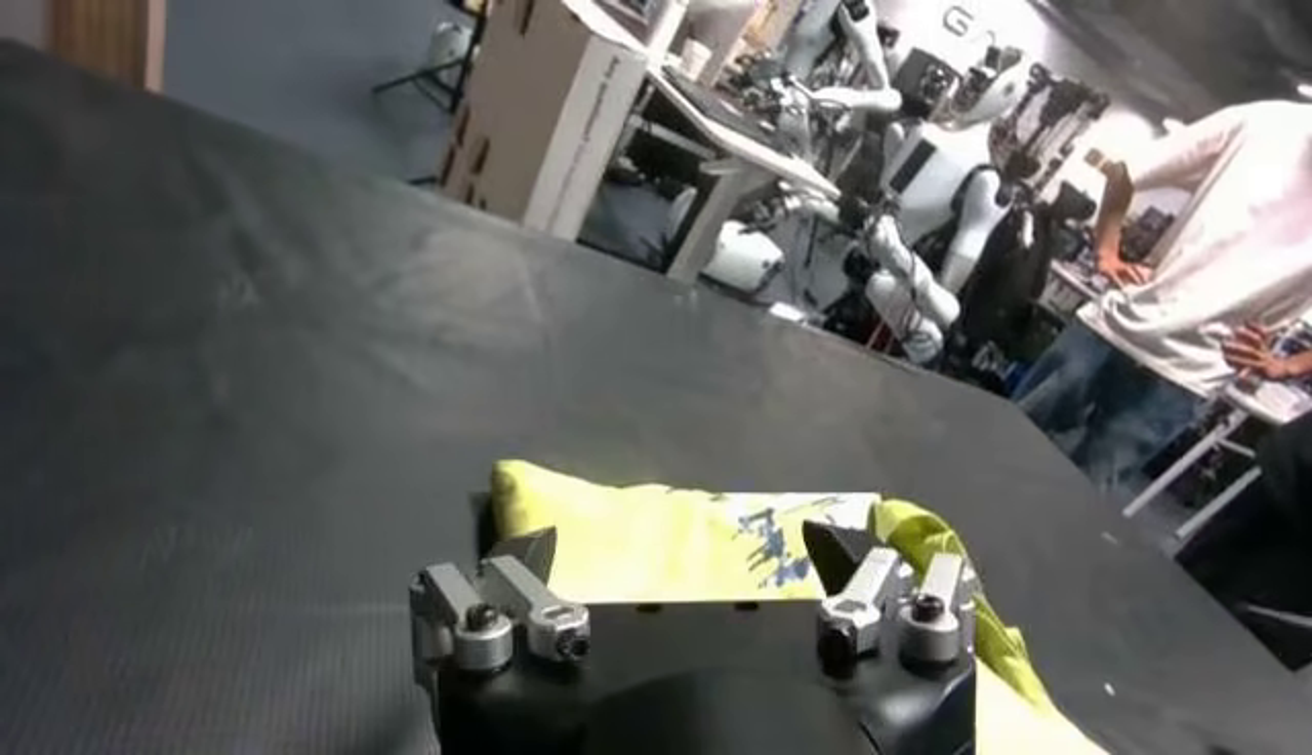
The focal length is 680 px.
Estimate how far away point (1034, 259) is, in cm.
296.2
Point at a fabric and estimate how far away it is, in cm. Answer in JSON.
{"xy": [1099, 405], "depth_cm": 167.8}
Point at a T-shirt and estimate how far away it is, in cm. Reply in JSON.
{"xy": [1233, 255], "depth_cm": 153.9}
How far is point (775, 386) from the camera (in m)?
0.557
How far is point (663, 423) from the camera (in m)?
0.432
